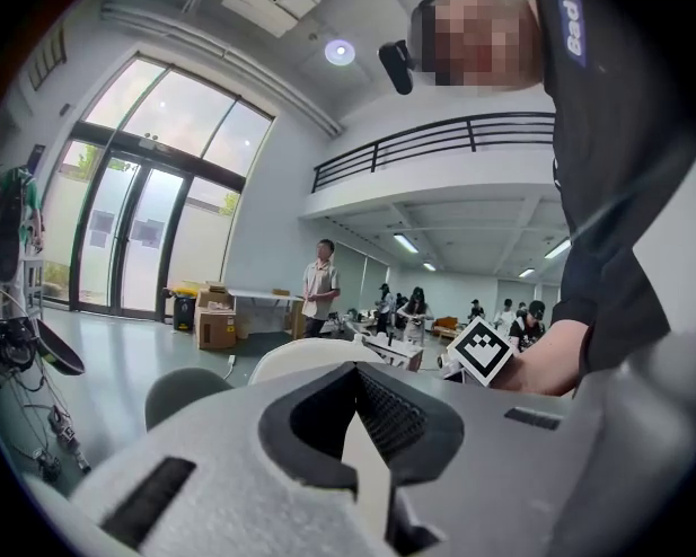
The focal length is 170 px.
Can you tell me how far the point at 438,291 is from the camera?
5502mm

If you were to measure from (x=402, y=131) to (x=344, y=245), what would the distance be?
299.1cm

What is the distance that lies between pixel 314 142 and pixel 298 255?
279.6 centimetres

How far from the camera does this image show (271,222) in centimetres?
301.6

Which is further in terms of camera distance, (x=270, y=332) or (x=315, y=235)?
(x=315, y=235)

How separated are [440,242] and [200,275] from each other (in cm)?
509.3

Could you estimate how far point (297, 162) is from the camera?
3.232 meters

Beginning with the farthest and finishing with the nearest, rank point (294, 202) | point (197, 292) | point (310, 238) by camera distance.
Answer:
point (310, 238) > point (294, 202) > point (197, 292)

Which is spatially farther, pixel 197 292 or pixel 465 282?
pixel 465 282

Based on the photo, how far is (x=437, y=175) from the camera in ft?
5.619

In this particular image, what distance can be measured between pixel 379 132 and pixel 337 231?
2481mm

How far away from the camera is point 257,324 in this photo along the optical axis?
2.751m

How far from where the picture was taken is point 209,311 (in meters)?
1.794

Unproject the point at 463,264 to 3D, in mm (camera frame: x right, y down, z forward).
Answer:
(3701, -466, 4852)

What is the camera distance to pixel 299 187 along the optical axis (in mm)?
3376

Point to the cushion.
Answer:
(367, 460)

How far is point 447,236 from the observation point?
11.322 feet

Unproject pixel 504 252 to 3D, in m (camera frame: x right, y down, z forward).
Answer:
(3.530, -0.614, 2.997)
